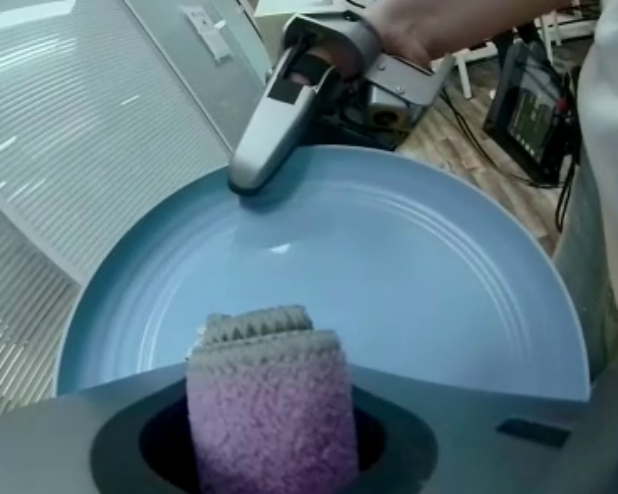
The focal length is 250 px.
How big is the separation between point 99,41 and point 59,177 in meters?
0.682

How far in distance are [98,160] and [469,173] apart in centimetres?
193.8

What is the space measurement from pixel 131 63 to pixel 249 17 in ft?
7.313

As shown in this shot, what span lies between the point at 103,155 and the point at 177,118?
480 millimetres

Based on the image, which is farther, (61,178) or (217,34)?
(217,34)

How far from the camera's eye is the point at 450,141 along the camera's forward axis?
1.767 metres

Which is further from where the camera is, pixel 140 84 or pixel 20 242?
pixel 140 84

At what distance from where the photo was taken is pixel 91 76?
618mm

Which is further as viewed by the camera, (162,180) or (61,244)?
(162,180)

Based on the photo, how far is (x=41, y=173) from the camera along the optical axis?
0.470m

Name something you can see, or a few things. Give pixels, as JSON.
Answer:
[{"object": "cloth", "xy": [266, 419]}, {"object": "plate", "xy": [418, 291]}]

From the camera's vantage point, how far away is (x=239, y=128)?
152.1cm

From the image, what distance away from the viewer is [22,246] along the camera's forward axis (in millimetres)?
419

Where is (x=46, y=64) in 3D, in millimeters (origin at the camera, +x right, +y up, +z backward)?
(-869, 635, -447)

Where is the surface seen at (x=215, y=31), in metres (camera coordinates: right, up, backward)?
(-0.638, 1.659, -1.460)

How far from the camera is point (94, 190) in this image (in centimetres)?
63.7

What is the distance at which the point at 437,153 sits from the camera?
1.744 m

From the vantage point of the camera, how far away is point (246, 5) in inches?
82.77
